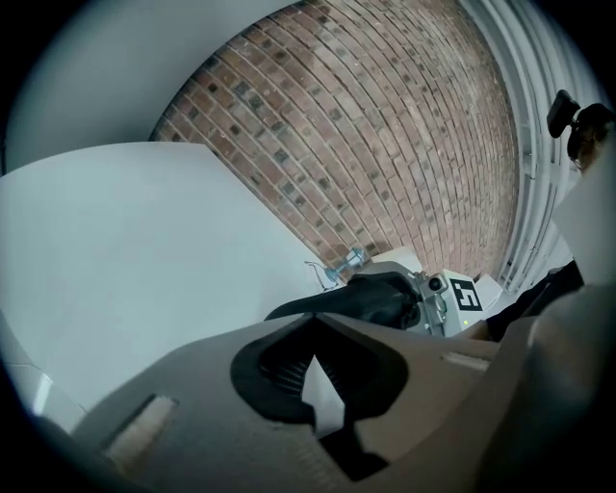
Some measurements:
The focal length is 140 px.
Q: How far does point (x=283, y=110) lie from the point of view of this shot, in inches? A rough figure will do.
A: 15 inches.
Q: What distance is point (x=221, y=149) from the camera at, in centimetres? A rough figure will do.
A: 42 centimetres.
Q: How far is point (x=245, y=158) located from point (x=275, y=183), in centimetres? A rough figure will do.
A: 14 centimetres.
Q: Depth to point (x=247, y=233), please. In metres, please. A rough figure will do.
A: 0.34 metres.
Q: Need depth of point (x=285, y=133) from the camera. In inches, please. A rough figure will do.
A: 17 inches.
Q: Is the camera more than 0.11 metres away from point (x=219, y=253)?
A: Yes.
